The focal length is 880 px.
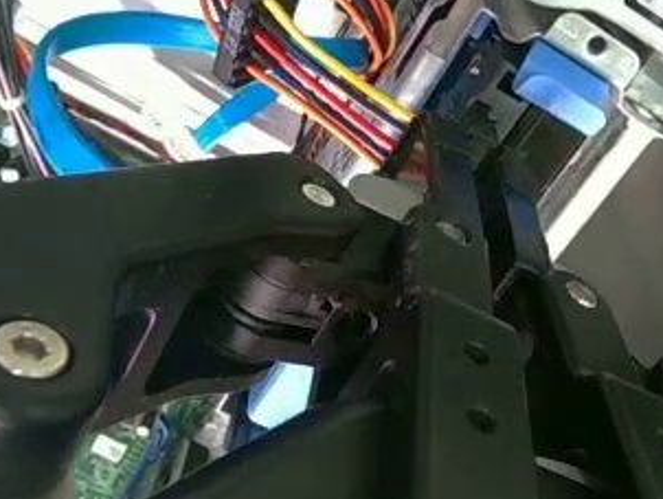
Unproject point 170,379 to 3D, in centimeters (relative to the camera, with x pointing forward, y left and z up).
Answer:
(10.3, 1.8, -1.5)

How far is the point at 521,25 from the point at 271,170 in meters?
0.063

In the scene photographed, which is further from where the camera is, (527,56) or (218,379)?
(527,56)

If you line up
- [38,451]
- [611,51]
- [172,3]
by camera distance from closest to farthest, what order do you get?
[38,451], [611,51], [172,3]

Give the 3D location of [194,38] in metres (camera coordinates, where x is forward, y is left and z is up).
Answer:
(0.189, 0.029, 0.045)

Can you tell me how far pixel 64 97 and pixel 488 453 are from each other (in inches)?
10.88

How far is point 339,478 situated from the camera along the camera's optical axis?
0.078 metres

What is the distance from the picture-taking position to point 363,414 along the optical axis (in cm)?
8.6

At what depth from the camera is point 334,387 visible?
0.361ft

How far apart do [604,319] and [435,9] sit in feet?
0.335

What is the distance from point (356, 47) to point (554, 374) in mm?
122

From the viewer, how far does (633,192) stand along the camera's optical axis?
11.01 inches

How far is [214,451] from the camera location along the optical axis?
0.369 meters

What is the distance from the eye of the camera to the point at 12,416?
0.218 ft

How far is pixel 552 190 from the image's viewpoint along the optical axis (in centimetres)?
16.6

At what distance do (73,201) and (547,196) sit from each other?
103mm

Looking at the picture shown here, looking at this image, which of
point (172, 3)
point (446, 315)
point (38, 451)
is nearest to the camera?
point (38, 451)

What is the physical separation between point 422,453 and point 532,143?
0.326 feet

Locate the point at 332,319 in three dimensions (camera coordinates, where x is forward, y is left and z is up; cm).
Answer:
(11.2, 0.0, -0.9)

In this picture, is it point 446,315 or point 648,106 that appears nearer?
point 446,315

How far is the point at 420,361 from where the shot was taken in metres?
0.085

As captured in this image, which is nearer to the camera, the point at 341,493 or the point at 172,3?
the point at 341,493

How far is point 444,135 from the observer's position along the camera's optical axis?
0.474ft
